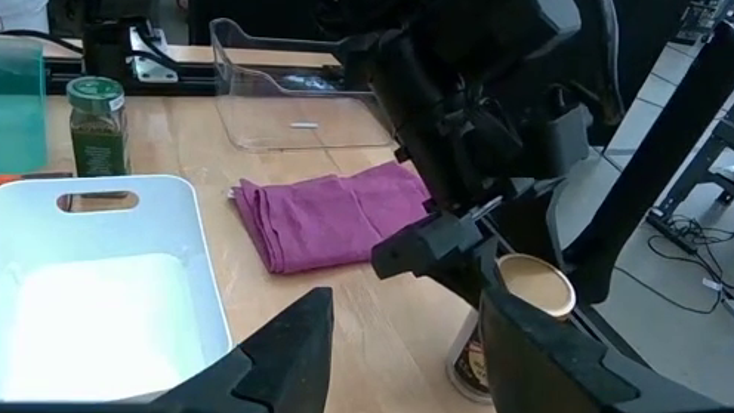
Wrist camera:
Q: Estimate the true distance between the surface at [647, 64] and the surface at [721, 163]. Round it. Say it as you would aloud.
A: seventy-one centimetres
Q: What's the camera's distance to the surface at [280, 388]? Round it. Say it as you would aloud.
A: six centimetres
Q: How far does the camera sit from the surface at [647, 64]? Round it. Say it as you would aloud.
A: two hundred seventy centimetres
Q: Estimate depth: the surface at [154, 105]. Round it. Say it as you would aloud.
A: sixty-two centimetres
